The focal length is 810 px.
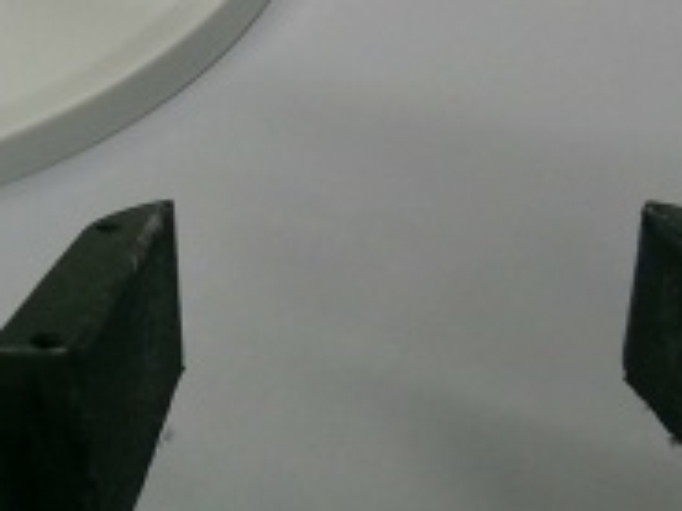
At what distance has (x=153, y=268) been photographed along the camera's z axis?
89 mm

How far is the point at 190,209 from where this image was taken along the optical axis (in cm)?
16.0

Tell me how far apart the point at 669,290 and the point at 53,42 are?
0.144 meters

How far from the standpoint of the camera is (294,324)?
145 mm

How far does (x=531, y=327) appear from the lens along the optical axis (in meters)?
0.141

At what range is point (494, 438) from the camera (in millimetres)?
131

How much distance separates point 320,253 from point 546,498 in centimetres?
5.8

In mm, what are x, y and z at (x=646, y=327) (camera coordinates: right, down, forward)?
(36, 8, 95)

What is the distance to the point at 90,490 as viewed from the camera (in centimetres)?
7.0

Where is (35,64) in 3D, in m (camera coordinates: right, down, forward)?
(-0.067, -0.042, 0.174)

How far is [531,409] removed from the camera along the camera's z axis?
13.3cm

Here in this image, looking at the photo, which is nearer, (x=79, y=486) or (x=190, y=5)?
(x=79, y=486)

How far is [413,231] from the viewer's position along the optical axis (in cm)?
15.4

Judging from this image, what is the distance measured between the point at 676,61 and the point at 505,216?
0.194ft

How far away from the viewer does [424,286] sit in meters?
0.147

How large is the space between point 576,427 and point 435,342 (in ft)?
0.087

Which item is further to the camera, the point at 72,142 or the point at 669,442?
the point at 72,142

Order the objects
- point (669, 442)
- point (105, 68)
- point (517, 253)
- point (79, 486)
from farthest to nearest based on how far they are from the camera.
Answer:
1. point (105, 68)
2. point (517, 253)
3. point (669, 442)
4. point (79, 486)

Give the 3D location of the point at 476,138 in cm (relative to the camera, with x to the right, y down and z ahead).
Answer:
(2.8, -2.4, 16.6)

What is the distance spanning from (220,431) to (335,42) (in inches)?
3.76

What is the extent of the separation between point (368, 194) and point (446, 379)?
0.042 metres

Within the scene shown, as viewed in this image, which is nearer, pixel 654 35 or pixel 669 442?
pixel 669 442

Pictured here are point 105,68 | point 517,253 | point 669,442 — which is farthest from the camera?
point 105,68
